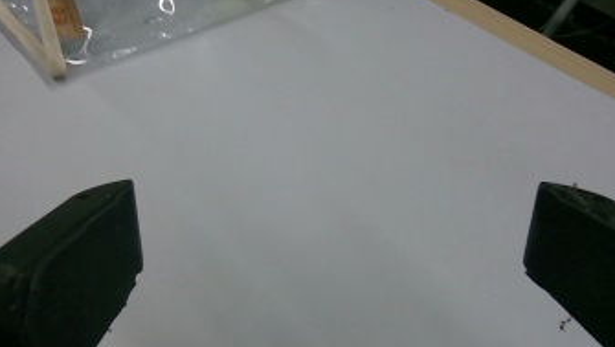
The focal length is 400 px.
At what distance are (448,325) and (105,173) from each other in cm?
20.6

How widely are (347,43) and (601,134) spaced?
21.6 centimetres

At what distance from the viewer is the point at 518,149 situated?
294 millimetres

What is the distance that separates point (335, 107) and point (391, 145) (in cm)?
5.1

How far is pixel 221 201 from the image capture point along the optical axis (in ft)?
0.75

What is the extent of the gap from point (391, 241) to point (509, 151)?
0.13m

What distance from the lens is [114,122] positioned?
0.25 m

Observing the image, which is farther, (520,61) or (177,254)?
(520,61)

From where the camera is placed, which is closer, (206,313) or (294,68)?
(206,313)

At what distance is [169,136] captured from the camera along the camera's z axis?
9.96 inches

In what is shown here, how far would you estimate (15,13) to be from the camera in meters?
0.30

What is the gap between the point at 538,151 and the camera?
0.30 m

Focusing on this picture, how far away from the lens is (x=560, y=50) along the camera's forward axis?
1.424 ft

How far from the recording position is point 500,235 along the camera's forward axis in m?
0.24

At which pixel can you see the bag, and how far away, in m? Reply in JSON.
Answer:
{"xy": [120, 13], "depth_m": 0.324}

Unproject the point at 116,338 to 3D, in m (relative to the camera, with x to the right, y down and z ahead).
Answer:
(-0.086, 0.074, 0.177)

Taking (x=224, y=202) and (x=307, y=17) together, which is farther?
(x=307, y=17)

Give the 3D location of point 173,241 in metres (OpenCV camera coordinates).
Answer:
(-0.071, 0.036, 0.210)
